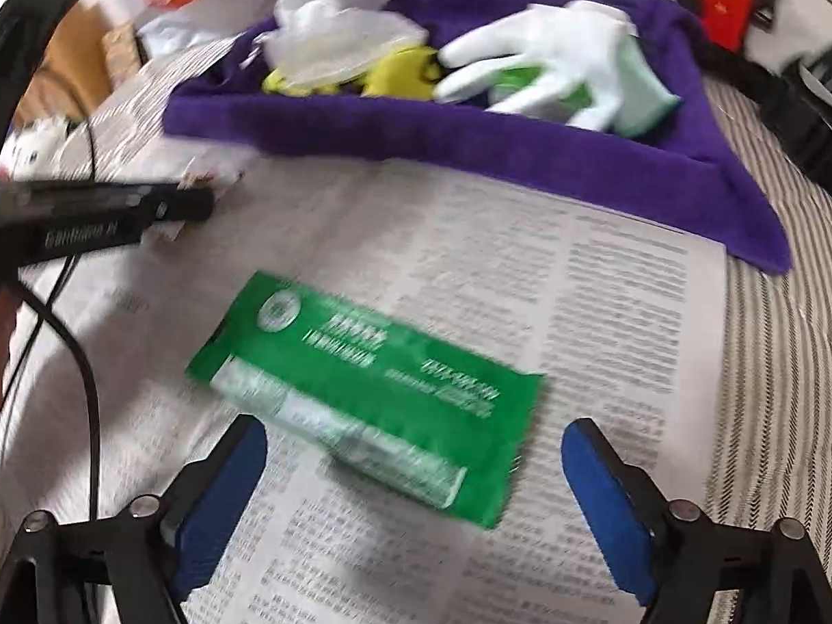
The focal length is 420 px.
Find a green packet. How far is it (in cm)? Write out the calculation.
Pixel: (411, 409)
Endpoints: (337, 458), (391, 319)
Apparent size = √((391 − 337)² + (458 − 319)²) = 149 px
Physical size ≈ 5.4 cm
Depth = focal length × physical size ÷ apparent size = 420 × 5.4 ÷ 149 = 15.2 cm
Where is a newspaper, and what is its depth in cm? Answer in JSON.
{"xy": [351, 607], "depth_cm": 10.7}
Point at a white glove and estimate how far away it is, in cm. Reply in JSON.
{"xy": [571, 42], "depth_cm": 16.8}
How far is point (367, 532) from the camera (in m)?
0.120
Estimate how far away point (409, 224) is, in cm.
18.3
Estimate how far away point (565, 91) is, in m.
0.175
